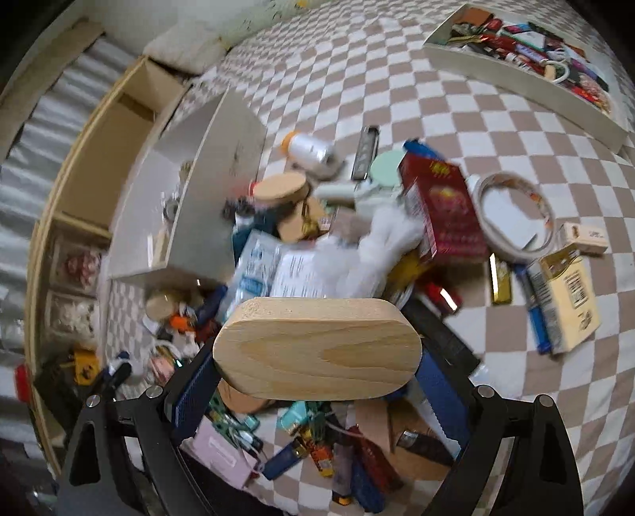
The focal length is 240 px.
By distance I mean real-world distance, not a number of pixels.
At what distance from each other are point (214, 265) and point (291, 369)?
0.711 ft

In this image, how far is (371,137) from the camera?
0.833ft

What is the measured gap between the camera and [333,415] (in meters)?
0.20

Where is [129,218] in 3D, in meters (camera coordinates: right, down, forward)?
(-0.376, -0.108, 0.367)

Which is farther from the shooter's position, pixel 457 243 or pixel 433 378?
pixel 457 243

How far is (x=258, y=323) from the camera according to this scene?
0.285 ft

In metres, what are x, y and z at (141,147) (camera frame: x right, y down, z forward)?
(-0.784, -0.553, 0.756)

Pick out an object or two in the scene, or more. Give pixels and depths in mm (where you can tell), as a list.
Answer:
- dark red packet (444, 210): 154 mm
- white box (190, 206): 242 mm
- flat wooden block (317, 349): 91 mm
- long white tray (528, 95)

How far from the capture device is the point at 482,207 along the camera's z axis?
0.17 meters

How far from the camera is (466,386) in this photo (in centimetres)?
7.0

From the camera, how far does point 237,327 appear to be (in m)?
0.09

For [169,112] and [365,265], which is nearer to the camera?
[365,265]

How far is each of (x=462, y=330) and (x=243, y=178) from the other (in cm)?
33.3

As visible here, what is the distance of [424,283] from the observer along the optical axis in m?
0.19

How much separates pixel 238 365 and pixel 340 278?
8.8 cm

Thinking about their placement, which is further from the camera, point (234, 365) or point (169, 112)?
point (169, 112)

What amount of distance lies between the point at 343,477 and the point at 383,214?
0.22 m

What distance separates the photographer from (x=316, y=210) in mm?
253
